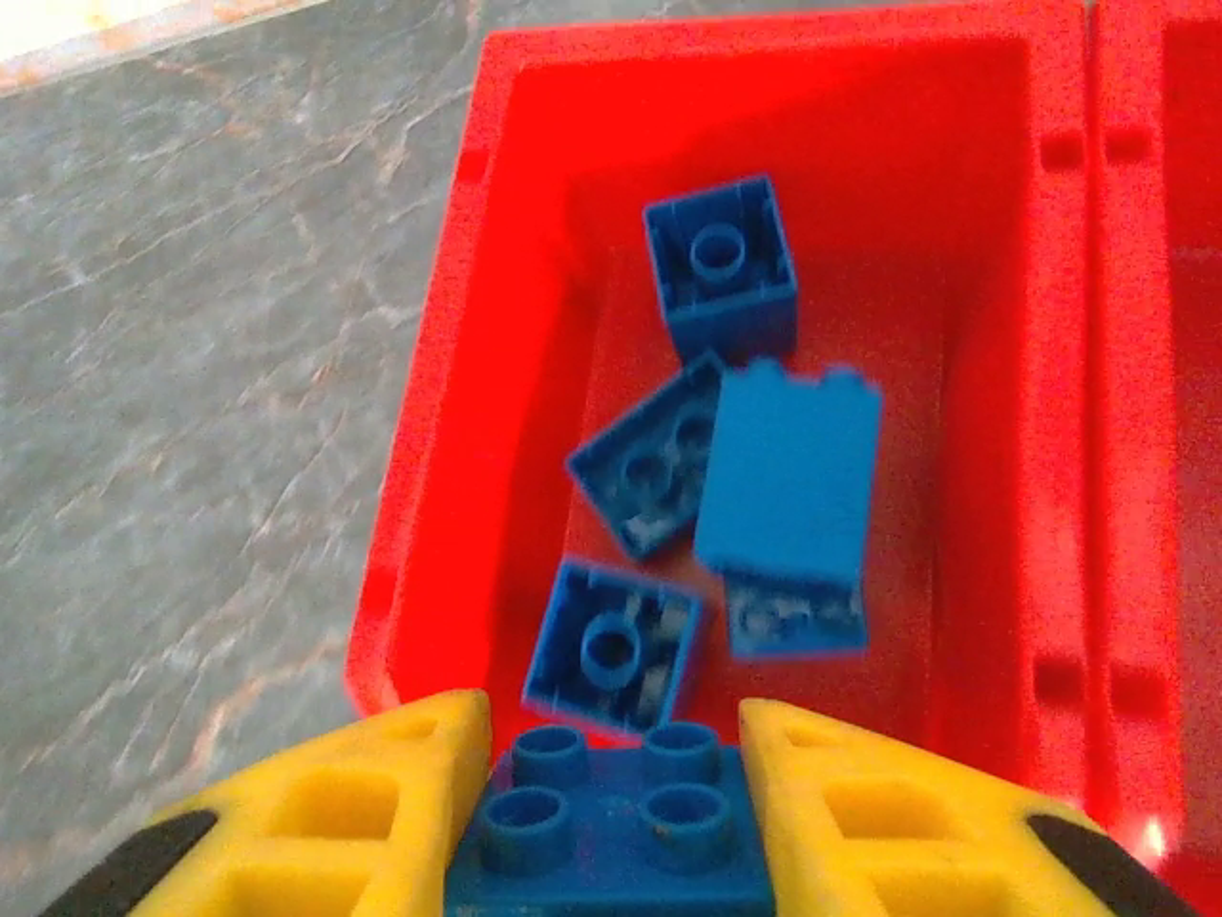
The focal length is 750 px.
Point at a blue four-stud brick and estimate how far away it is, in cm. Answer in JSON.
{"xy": [611, 851], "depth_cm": 7.4}
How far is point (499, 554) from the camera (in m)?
0.171
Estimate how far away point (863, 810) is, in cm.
6.8
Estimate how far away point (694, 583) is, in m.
0.196
